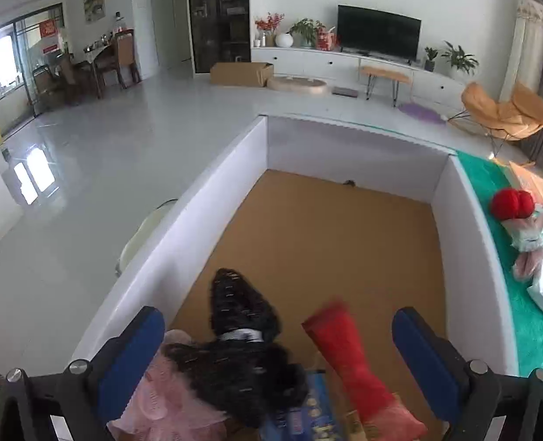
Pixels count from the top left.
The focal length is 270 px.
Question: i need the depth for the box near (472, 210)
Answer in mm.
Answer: 242 millimetres

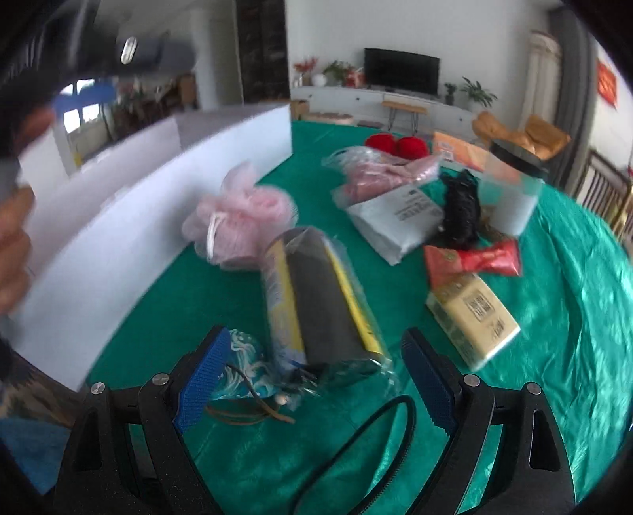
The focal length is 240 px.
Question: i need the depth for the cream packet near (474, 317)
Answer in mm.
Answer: 147 millimetres

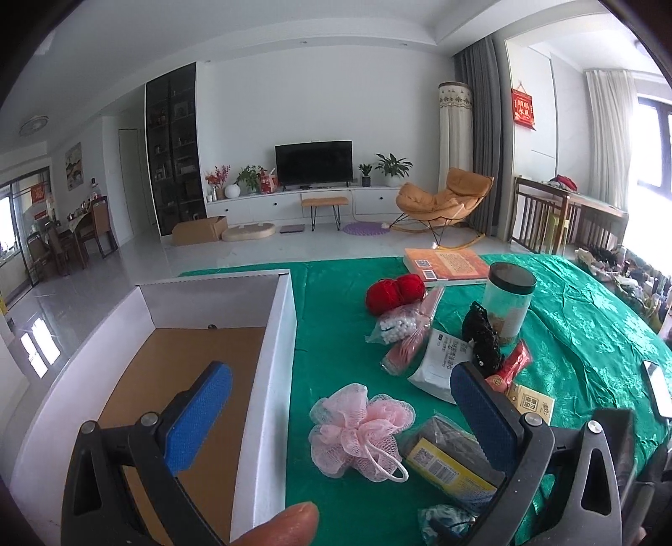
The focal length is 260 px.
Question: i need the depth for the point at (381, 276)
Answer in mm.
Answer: 587 millimetres

